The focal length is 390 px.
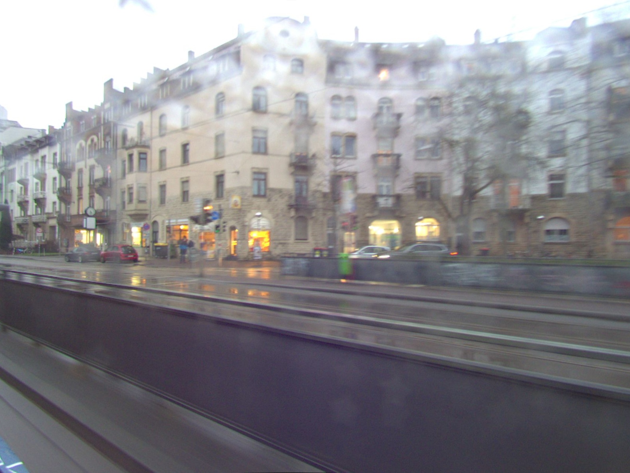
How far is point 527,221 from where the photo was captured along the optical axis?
33.5 m

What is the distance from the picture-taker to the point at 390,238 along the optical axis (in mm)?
34906

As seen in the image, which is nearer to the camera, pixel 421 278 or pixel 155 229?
pixel 421 278

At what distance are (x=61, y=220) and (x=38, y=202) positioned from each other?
8059 mm

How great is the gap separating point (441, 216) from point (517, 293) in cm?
2535

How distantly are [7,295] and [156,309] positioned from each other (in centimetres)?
3537

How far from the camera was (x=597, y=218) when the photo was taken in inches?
1287

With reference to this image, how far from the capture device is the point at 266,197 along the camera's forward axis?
1268 inches

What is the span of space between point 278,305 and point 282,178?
33.8ft

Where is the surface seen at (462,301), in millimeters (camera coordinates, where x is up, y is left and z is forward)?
(-1468, -3422, 9355)

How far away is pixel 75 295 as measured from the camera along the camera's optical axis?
34.7 feet

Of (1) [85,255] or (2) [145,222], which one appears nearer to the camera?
(1) [85,255]

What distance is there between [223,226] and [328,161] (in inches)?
470

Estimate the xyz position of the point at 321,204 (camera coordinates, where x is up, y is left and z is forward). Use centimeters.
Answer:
(266, -49, 3380)

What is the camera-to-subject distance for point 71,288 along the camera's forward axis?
41.9ft

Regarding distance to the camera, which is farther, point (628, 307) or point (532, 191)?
point (532, 191)

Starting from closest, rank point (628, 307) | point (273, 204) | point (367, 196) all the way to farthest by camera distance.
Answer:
point (628, 307) < point (273, 204) < point (367, 196)

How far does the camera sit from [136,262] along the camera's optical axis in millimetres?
32695

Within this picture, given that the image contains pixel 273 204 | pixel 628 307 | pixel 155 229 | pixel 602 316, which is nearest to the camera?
pixel 602 316

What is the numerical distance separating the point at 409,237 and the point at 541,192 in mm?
11333

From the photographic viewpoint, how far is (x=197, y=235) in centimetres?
3480

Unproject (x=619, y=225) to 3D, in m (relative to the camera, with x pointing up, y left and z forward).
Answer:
(0.97, -26.95, 36.35)

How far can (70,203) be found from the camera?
5163cm
